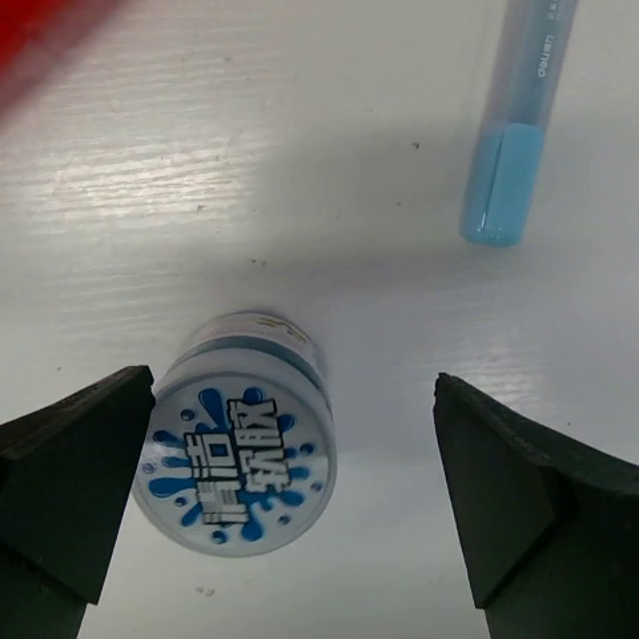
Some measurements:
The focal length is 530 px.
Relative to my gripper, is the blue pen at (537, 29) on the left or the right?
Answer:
right
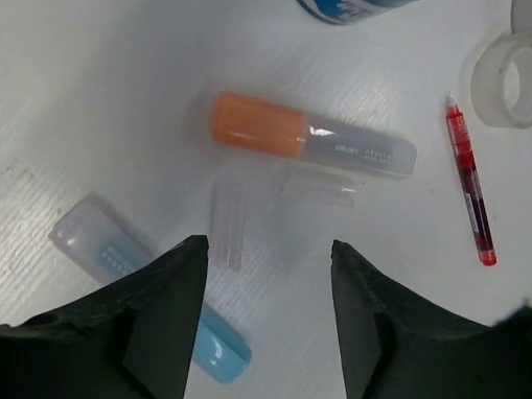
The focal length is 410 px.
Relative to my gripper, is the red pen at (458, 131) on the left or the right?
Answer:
right
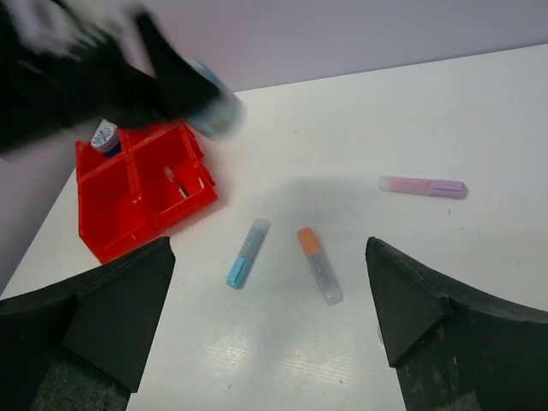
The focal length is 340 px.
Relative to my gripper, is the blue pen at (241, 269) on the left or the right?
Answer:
left
